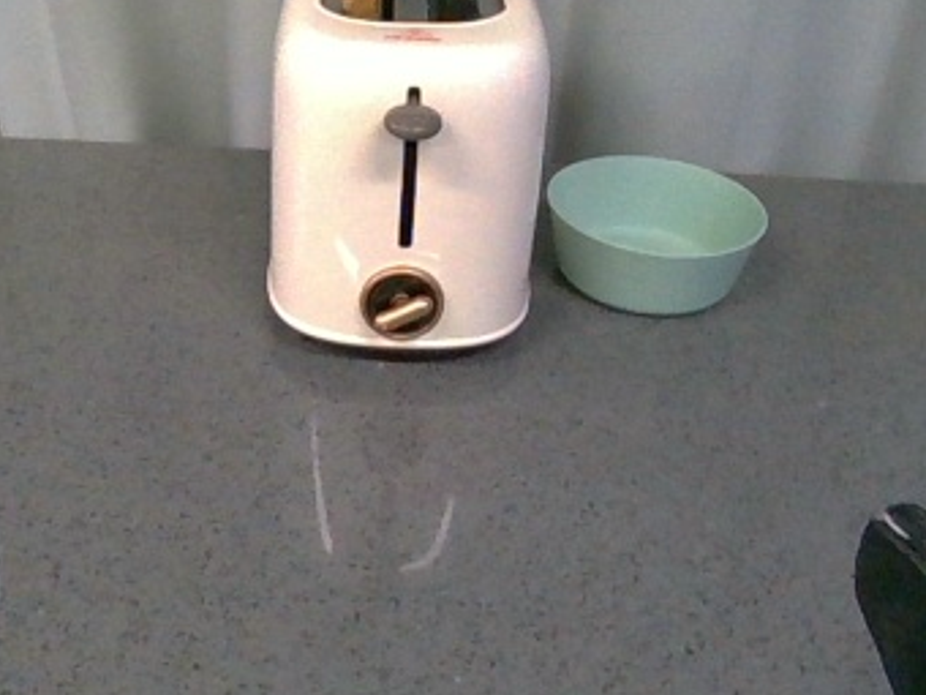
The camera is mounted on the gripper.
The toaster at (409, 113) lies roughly 37.1 centimetres from the fingertips.
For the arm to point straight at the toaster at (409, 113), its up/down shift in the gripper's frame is 8.9 centimetres down.
